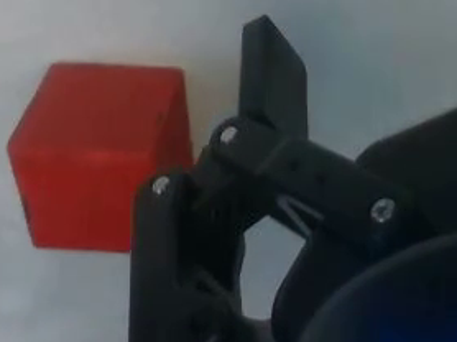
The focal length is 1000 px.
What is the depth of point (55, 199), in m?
0.345
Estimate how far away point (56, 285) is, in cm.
44.9
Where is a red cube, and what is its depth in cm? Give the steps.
Location: (104, 127)
Edges: (95, 248), (104, 64)
Span in the image = sqrt((104 - 95)**2 + (248 - 64)**2) = 184 px
Real span ~ 6.6 cm
Distance from the camera = focal length * real span / span in the image = 1000 * 6.6 / 184 = 35.9 cm
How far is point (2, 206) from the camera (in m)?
0.422
